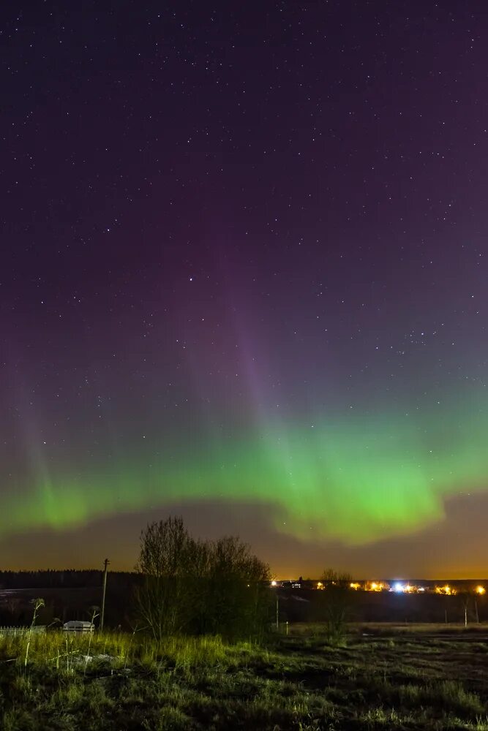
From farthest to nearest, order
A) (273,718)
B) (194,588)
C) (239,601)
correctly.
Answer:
(239,601)
(194,588)
(273,718)

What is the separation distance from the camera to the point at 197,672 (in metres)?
18.8

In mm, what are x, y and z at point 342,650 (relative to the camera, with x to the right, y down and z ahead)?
(5817, 16784, 38844)

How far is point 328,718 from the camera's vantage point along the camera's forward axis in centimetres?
1347

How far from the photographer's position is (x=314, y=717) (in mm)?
13523

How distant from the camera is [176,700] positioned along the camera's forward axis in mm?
14305

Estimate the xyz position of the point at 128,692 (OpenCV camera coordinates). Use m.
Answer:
(-2.60, 7.36, 14.84)

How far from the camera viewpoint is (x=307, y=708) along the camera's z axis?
45.6 ft

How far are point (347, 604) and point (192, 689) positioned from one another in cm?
4101

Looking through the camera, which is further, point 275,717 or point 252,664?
point 252,664

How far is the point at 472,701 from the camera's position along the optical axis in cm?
1625

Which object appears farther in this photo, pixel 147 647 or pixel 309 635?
pixel 309 635

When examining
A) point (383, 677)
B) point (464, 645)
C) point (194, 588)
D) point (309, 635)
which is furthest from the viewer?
point (309, 635)

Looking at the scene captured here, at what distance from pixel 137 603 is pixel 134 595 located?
1842 mm

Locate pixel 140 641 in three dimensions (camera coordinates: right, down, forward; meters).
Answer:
(-3.94, 10.55, 25.20)

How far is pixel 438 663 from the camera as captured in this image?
105 feet

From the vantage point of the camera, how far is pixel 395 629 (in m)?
68.8

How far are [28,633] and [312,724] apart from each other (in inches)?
318

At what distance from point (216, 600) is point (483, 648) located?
758 inches

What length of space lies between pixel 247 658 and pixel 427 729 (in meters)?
13.5

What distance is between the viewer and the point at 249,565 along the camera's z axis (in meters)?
41.1

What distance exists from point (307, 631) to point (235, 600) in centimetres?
3264
